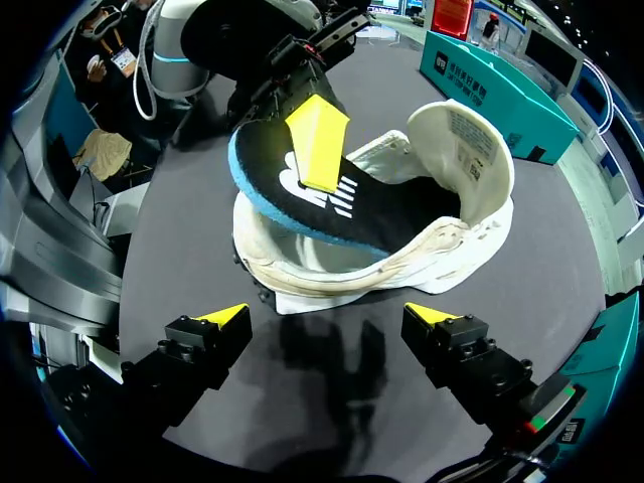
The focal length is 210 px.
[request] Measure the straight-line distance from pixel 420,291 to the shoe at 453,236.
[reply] About 10.4 cm.
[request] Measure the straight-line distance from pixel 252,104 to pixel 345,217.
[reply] About 11.0 cm.
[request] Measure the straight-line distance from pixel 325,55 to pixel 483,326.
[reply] About 17.1 cm.
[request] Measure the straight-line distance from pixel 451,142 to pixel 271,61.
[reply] About 12.6 cm.
